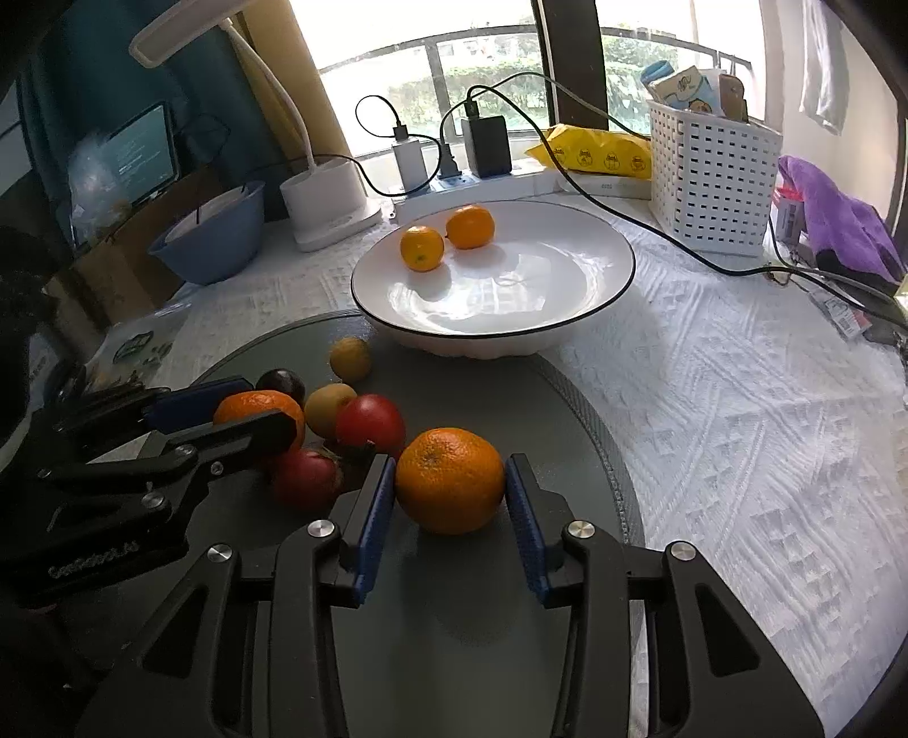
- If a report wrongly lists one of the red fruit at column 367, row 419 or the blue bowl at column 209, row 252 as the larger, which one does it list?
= the red fruit
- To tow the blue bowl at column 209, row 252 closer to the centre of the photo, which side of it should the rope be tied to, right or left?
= right
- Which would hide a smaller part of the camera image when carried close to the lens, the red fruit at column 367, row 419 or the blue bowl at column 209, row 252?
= the red fruit
